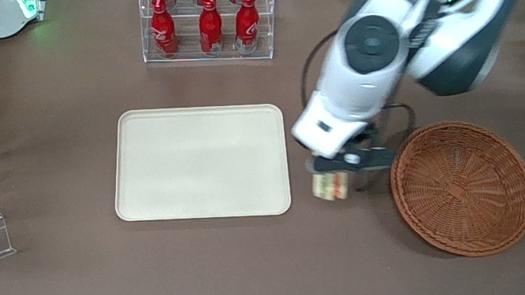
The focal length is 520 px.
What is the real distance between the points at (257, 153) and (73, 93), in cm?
46.0
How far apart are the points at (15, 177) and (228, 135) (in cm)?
48.7
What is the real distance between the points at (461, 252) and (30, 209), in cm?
88.9
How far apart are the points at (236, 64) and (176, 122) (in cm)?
20.4
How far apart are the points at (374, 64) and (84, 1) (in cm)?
96.7
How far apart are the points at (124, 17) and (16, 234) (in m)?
0.591
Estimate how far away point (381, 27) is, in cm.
57.8
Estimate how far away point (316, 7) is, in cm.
129.5
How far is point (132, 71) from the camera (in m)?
1.254
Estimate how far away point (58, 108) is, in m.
1.223
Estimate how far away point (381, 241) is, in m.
1.066
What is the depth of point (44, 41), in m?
1.297
